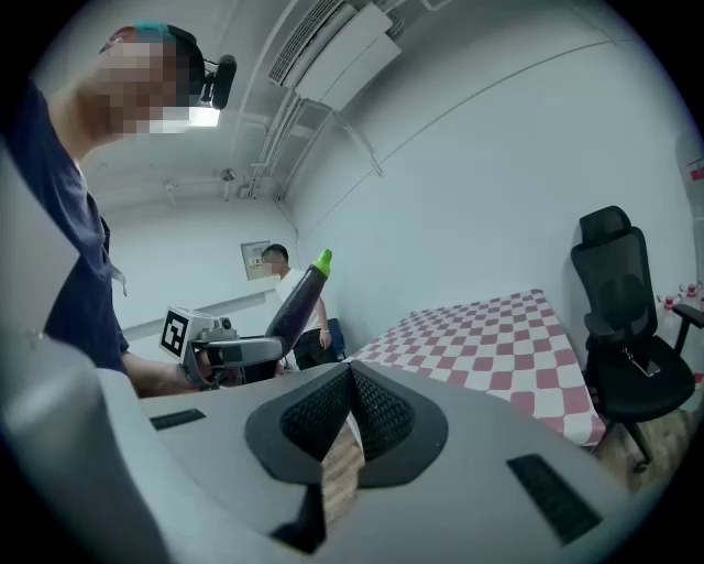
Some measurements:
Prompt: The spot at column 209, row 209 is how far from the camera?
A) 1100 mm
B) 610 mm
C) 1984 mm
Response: C)

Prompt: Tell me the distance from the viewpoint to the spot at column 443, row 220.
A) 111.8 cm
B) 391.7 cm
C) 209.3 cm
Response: A)

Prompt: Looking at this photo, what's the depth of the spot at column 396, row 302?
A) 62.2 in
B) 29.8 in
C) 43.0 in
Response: A)

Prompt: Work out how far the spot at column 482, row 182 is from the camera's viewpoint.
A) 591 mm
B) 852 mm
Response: B)

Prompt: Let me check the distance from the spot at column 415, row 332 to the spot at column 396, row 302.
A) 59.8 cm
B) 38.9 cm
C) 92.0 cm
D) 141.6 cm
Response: A)

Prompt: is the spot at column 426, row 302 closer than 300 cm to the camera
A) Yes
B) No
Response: A)

